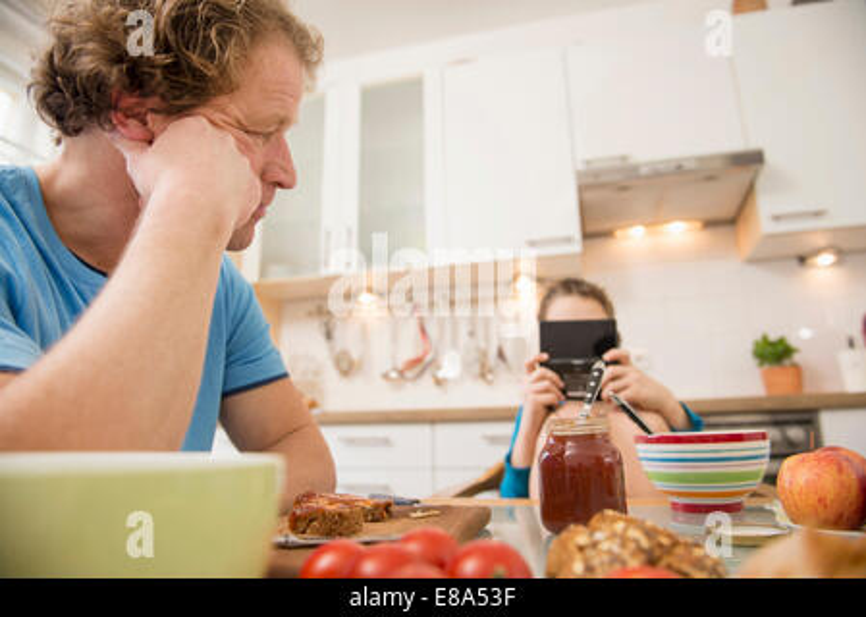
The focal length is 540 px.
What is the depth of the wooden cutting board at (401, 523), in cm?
50.6
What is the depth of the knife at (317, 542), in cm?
42.5
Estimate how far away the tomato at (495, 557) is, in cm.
24.0
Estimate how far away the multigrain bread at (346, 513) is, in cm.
48.2
